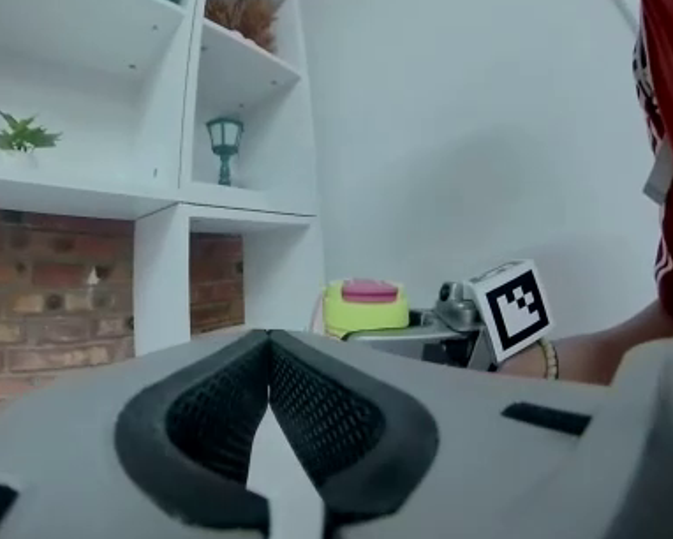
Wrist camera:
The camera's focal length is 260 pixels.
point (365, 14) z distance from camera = 59 centimetres.
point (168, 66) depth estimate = 28 centimetres.
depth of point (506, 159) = 51 centimetres.
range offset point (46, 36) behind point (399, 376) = 7 centimetres.
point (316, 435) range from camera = 9 centimetres.
